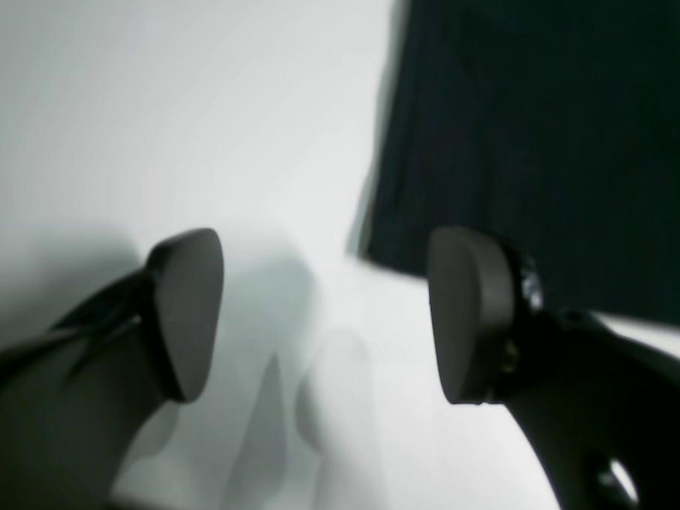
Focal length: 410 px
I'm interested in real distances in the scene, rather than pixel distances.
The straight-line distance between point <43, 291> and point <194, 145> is nine centimetres.
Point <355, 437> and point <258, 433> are four centimetres apart.
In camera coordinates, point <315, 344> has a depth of seventeen centimetres.
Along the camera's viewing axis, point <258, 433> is sixteen centimetres out.
